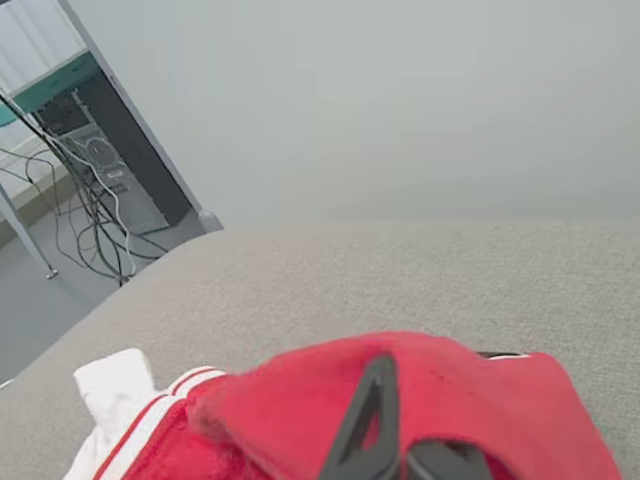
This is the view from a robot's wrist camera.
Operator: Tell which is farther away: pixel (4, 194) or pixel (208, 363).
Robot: pixel (4, 194)
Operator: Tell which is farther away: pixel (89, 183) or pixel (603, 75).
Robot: pixel (89, 183)
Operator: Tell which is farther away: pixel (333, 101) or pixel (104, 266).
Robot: pixel (104, 266)
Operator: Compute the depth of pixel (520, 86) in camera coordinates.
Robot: 66.9 cm
